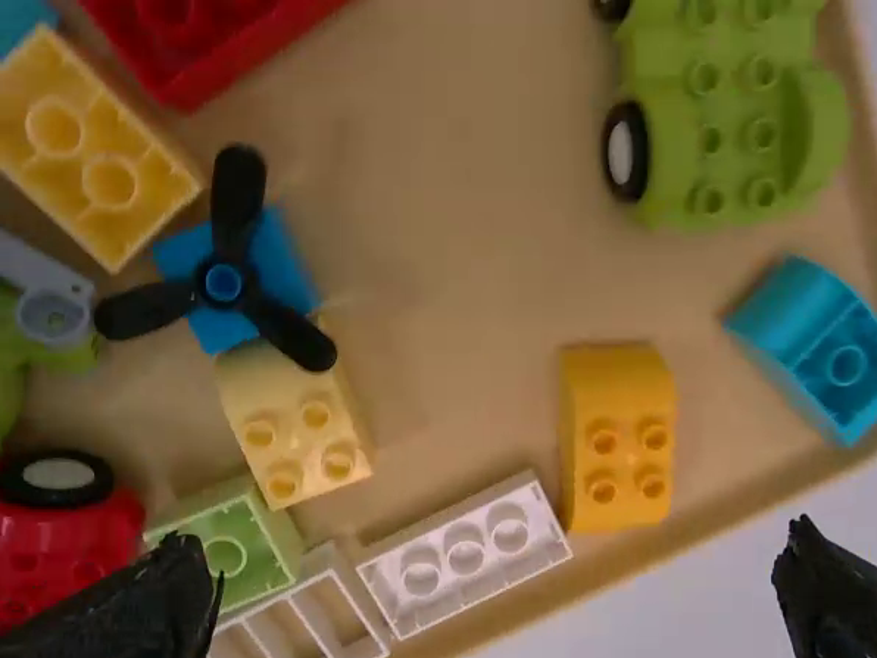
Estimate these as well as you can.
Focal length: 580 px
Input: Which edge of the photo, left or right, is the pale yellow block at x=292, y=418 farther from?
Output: right
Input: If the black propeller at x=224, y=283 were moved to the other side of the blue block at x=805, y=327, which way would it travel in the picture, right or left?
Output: right
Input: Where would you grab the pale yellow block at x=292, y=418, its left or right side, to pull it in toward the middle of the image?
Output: right
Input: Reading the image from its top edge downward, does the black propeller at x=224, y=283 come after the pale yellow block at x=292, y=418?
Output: no
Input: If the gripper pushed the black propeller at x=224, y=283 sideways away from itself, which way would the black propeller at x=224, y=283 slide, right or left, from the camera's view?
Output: left
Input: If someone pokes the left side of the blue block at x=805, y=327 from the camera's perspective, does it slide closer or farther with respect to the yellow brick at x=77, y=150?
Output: farther
